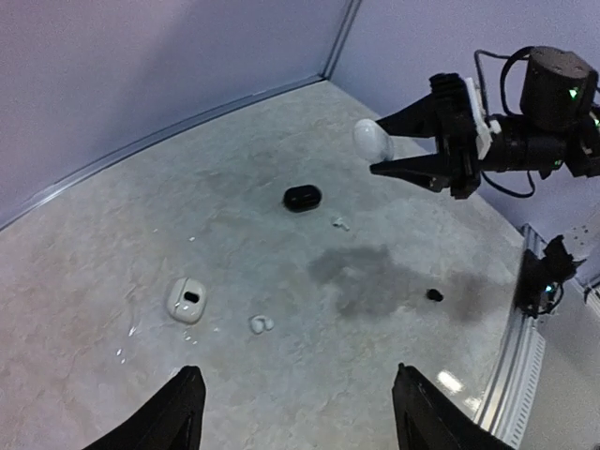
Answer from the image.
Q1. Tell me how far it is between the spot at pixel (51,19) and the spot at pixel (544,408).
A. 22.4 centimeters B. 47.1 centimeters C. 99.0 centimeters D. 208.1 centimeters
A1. C.

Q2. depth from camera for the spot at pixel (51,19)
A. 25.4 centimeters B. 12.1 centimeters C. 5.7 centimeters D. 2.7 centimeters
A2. A.

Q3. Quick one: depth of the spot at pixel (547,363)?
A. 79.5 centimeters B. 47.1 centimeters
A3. B.

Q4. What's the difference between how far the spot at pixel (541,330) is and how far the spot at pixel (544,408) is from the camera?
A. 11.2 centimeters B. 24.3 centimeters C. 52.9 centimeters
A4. A.

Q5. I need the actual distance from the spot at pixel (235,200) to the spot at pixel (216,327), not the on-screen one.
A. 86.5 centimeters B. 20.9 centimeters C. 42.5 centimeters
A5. B.

